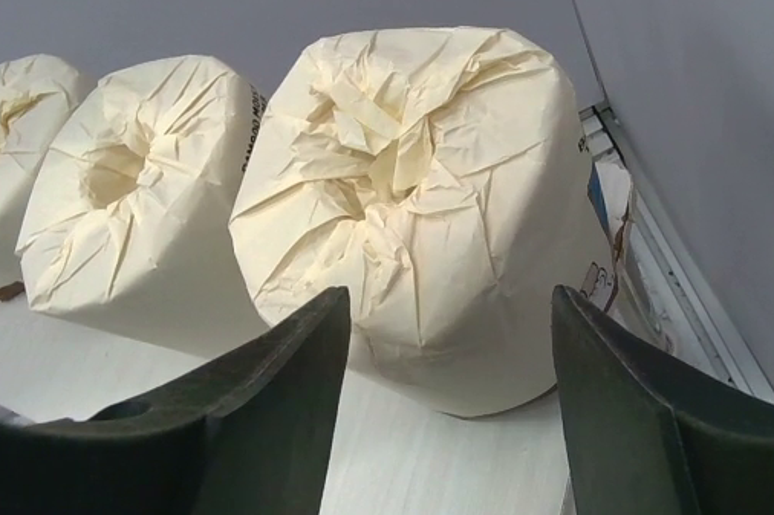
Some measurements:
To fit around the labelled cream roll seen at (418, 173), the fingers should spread 12.4 centimeters.
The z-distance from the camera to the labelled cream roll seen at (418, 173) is 17.4 centimeters.
